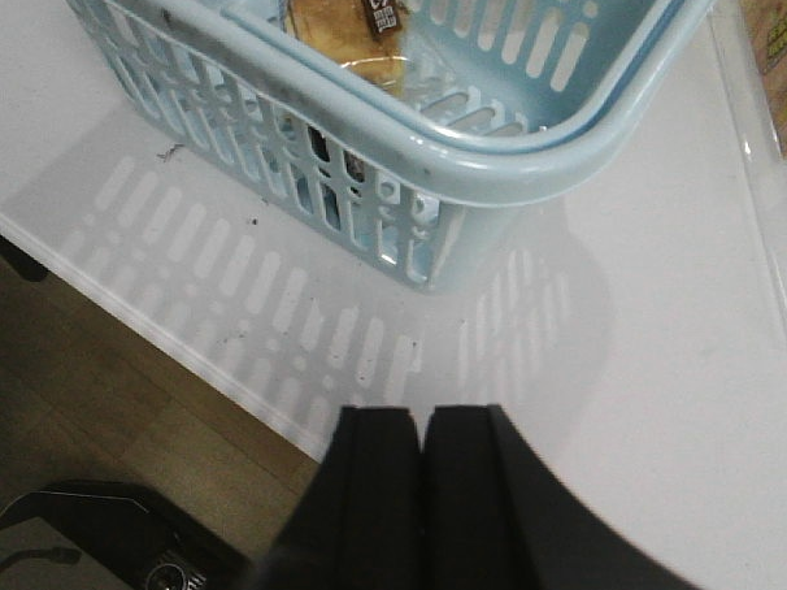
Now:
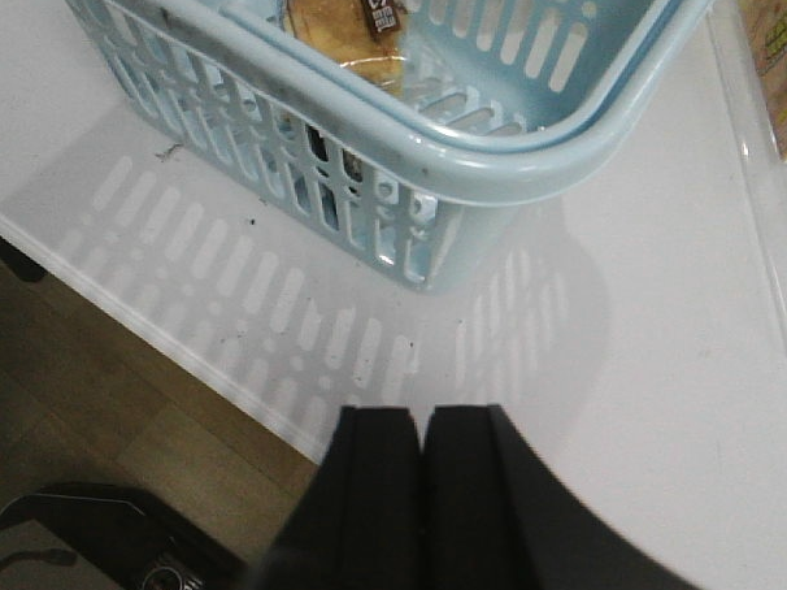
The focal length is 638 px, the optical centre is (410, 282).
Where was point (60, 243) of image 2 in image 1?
[63, 244]
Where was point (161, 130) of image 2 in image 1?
[163, 130]
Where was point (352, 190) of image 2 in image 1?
[354, 190]
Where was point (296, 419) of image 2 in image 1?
[299, 418]
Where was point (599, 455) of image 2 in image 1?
[601, 454]
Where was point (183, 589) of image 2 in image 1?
[187, 585]
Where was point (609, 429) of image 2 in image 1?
[611, 428]
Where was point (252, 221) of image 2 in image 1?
[254, 221]
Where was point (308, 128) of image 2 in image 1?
[309, 128]
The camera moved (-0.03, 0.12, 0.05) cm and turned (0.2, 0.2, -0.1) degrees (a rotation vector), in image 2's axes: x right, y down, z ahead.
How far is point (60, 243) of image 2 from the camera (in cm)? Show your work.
Same point in image 1: (63, 244)
Lens distortion: small
With the camera's turn undone = (63, 244) rotated by (-0.2, -0.2, 0.1) degrees = (60, 246)
Parallax in y = 246 - 243 = 3 px, too small to triangulate
Depth: about 38.7 cm
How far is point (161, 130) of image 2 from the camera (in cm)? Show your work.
Same point in image 1: (163, 130)
Lens distortion: small
With the camera's turn undone = (163, 130) rotated by (-0.2, -0.2, 0.1) degrees = (161, 132)
Parallax in y = 132 - 130 = 2 px, too small to triangulate
Depth: about 41.6 cm
